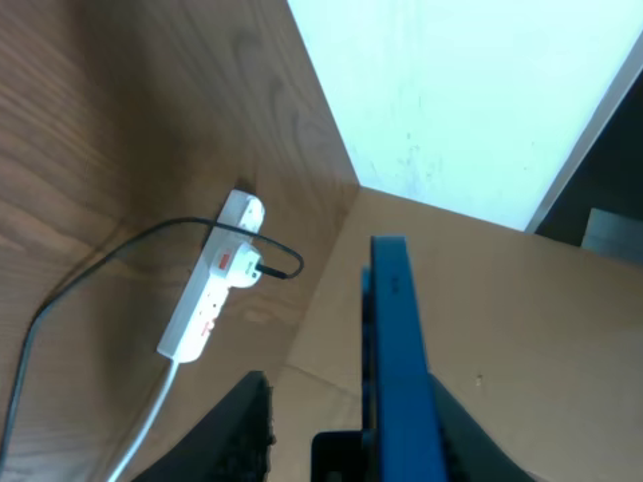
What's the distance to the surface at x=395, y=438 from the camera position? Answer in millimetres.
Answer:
68 millimetres
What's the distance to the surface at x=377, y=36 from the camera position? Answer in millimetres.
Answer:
492 millimetres
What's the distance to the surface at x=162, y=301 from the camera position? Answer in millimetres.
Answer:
474 millimetres
